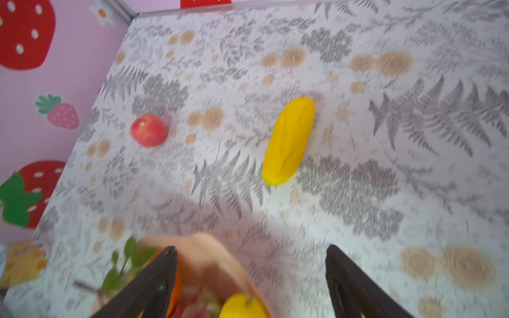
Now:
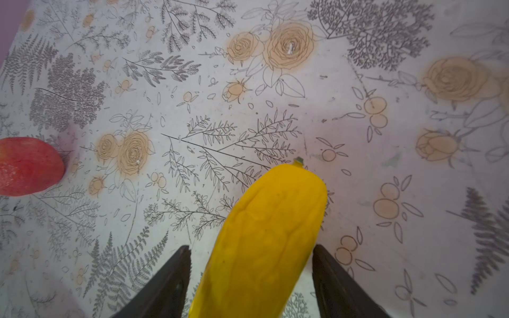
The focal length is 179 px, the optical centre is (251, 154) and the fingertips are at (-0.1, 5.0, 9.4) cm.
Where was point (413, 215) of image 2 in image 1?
[351, 114]
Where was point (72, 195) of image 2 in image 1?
[174, 148]
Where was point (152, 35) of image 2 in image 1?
[216, 59]
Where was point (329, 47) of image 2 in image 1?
[311, 56]
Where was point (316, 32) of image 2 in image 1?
[305, 50]
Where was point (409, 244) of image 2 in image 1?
[351, 125]
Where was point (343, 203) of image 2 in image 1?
[324, 116]
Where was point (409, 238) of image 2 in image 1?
[350, 122]
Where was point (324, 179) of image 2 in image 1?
[315, 108]
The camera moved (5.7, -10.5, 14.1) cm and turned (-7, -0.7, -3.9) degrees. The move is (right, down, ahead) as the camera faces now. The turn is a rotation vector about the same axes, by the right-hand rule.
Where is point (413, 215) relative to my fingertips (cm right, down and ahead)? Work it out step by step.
Same point in image 1: (351, 114)
Lens distortion: small, but non-square pixels can throw off triangulation
Depth by eye ~ 10.1 cm
Right of the camera = (x - centre x) * depth / focal length = (413 - 251) * 10.1 / 179 = 9.1 cm
Down from the camera = (y - centre y) * depth / focal length = (215 - 154) * 10.1 / 179 = 3.4 cm
Offset = (right, down, depth) - fingertips = (9.1, 3.4, 10.1) - (-0.1, 5.0, 9.4) = (9.2, -1.6, 0.7) cm
Between the fingers? no
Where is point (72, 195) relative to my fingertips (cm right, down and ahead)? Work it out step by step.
Same point in image 1: (174, 148)
Lens distortion: small
With the camera's turn undone = (174, 148) rotated by (7, 0.7, 3.9) degrees = (177, 121)
Shift in x = 177 - 72 = 105 px
Pixels from centre = 177 - 251 = -74 px
Depth = (focal length * move right - pixels from centre * move ahead) / shift = (179 * 5.7 - (-74) * 14.1) / 105 = (1020.3 - (-1043.4)) / 105 = 2063.7 / 105 = 19.7 cm
Right of the camera ~ -19.8 cm
Down from the camera ~ 4.3 cm
Offset = (right, down, depth) - fingertips = (-19.8, 4.3, 19.7) - (-0.1, 5.0, 9.4) = (-19.7, -0.7, 10.3) cm
Between the fingers? no
